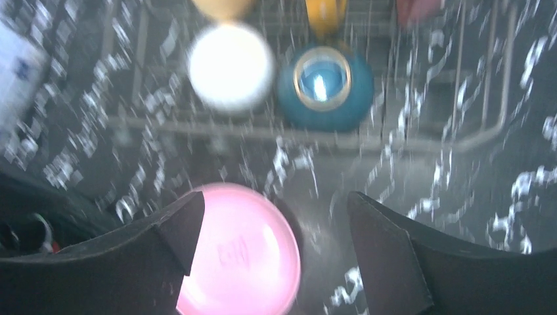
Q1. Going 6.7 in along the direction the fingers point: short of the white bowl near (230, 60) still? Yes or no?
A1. Yes

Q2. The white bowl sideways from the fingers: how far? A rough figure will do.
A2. Left by 2 in

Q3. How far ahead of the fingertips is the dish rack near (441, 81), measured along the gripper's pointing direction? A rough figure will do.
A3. 8 in

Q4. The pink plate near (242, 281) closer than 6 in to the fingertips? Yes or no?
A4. No

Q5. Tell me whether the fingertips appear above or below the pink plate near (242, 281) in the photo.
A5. Above

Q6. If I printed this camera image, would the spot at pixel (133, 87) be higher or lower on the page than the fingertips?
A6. Higher

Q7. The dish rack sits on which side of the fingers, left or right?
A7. Right

